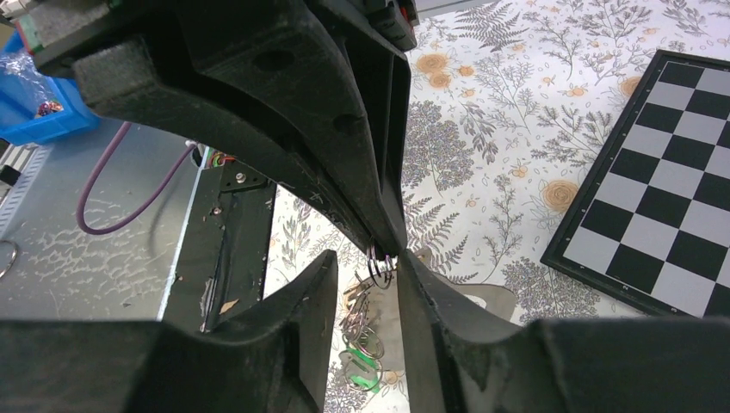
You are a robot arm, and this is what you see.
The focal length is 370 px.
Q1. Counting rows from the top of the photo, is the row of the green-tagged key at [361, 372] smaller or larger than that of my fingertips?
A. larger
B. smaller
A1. A

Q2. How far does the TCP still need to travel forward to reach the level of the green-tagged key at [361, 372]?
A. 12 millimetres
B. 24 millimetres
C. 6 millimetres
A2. B

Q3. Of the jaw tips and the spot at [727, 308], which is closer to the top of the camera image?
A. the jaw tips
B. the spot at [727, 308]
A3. A

